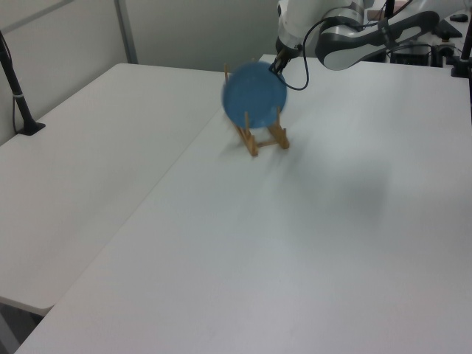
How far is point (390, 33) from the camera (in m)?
0.922
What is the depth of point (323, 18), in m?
1.024
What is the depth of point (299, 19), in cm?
101.6
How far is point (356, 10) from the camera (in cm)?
100.1
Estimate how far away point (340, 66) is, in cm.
101.0
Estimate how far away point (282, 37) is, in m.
1.105
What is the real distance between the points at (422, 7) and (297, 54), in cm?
34.9
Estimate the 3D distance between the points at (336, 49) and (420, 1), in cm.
18.3
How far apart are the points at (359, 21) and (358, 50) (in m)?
0.083
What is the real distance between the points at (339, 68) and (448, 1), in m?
0.250
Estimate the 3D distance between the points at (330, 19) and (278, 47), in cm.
18.7
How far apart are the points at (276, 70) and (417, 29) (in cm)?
38.7
